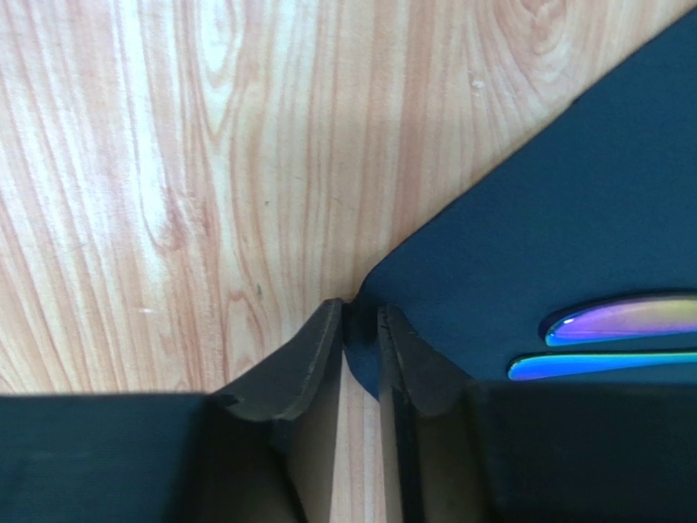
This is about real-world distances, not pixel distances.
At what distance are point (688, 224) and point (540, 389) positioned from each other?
6.63 inches

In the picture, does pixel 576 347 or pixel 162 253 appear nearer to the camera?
pixel 162 253

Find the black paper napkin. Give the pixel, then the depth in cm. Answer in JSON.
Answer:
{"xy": [642, 185], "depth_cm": 15.3}

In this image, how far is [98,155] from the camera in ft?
0.403

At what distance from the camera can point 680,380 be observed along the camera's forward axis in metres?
0.199

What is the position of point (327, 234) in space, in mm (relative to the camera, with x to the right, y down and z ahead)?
(-6, -8, 143)

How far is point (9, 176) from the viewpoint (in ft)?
0.397

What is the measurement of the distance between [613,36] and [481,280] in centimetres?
8.3

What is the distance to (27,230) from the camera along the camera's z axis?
0.415 ft

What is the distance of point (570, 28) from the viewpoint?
0.132 m

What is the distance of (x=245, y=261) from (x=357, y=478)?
10.1 cm

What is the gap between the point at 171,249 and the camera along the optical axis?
0.136m

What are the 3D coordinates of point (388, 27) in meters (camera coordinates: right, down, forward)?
(0.011, -0.062, 0.124)

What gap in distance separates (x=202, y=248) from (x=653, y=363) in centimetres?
17.8

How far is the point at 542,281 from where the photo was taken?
6.34 inches

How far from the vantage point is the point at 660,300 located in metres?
0.169

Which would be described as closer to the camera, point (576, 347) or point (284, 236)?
point (284, 236)

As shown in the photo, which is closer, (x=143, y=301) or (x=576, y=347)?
(x=143, y=301)
